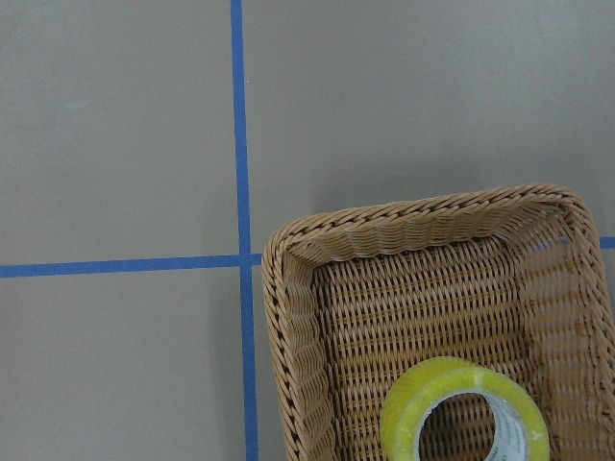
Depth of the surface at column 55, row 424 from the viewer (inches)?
Its depth is about 14.5 inches.

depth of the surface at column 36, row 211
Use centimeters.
38.7 centimeters or so.

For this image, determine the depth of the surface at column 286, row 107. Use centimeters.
I'd say 40.4 centimeters.

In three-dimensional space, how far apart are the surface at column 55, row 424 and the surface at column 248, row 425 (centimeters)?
Roughly 16.0 centimeters.

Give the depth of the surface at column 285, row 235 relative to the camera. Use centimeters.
Somewhere near 32.5 centimeters.

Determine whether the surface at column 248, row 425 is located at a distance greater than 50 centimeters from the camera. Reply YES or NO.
NO

